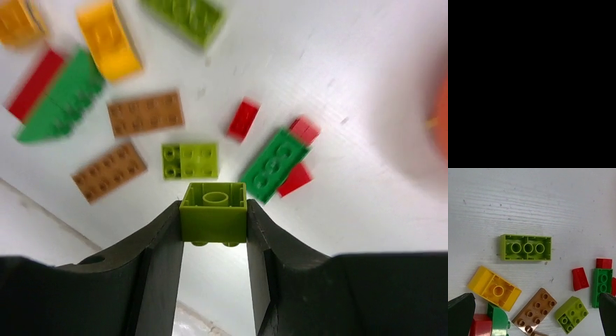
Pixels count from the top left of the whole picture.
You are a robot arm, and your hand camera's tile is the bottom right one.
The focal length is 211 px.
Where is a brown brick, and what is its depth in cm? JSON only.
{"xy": [535, 310], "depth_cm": 29.2}
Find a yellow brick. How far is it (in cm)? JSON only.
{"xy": [494, 287], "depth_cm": 25.1}
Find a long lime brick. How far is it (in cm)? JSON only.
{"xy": [526, 247], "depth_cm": 27.6}
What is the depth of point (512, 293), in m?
0.27
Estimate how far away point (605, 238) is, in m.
0.35
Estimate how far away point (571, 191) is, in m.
0.31
